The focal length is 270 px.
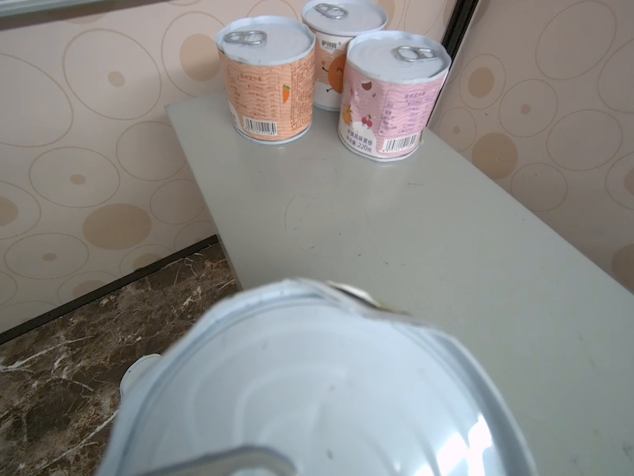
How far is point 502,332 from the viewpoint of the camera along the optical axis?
0.153m

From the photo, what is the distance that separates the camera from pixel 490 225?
0.195m

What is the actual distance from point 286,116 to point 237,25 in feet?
0.251

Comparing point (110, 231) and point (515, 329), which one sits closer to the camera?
point (515, 329)

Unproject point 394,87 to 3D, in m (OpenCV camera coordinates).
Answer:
(0.052, -0.093, 0.179)

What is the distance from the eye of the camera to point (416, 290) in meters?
0.164

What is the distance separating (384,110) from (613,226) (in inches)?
23.73

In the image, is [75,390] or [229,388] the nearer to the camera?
[229,388]

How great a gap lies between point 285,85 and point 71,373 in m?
0.556

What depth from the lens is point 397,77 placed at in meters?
0.180

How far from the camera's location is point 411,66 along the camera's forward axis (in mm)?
190

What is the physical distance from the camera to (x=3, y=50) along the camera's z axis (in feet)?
0.887

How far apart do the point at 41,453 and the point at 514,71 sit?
102.0cm

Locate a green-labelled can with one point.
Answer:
(323, 392)

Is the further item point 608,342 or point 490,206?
point 490,206

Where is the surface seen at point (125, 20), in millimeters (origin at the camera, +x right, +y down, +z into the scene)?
(-227, -239, 307)

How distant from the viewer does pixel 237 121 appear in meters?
0.229

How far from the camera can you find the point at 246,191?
0.201m
